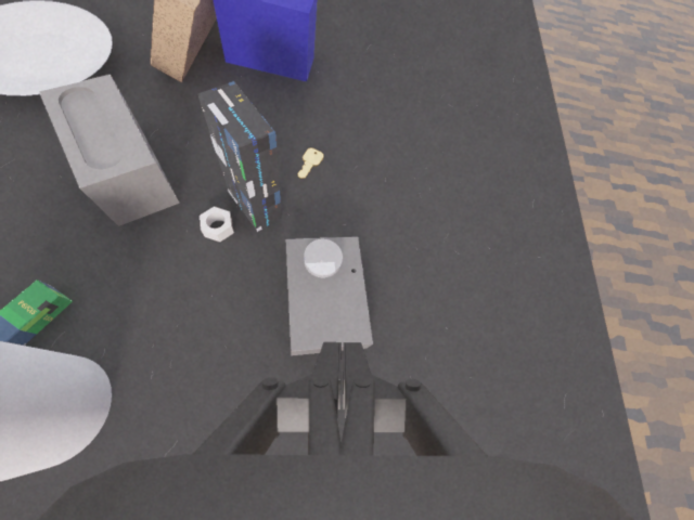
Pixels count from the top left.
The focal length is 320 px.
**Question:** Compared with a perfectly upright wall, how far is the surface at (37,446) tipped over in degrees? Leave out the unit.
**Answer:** 0

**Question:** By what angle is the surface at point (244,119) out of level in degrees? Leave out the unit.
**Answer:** 0

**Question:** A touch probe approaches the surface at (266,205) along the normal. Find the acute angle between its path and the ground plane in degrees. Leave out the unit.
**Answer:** 0

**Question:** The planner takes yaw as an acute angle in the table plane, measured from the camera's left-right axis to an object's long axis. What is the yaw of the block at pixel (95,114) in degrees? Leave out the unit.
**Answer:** 58

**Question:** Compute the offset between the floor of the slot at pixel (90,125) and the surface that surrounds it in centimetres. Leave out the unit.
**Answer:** 0.4

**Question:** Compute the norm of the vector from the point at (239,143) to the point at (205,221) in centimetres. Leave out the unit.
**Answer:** 11.0

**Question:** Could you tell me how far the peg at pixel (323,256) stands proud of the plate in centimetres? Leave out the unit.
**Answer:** 0.9

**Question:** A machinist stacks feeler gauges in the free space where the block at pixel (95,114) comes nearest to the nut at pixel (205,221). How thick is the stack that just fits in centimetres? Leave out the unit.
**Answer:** 3.2

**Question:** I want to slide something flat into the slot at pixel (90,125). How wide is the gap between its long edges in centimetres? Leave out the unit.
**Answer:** 2.7

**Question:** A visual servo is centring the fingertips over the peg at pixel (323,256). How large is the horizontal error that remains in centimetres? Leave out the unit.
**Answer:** 9.4

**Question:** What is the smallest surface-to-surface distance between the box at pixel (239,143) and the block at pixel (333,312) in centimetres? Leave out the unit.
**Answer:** 3.2

